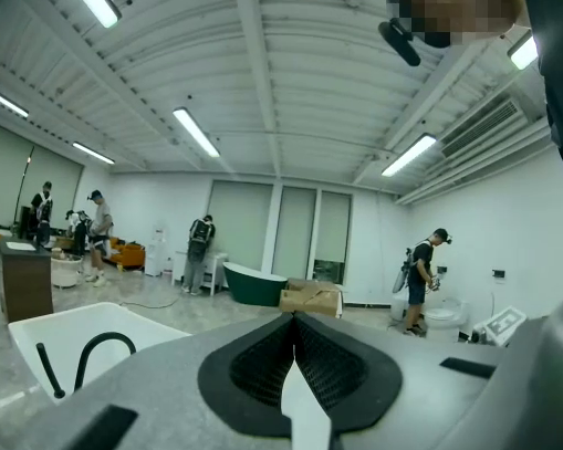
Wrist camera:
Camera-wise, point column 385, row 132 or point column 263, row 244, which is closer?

point column 385, row 132

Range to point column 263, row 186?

about 3.88 m

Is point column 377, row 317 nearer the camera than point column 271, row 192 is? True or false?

true

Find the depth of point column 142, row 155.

about 3.40 m

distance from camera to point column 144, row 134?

about 2.55 m

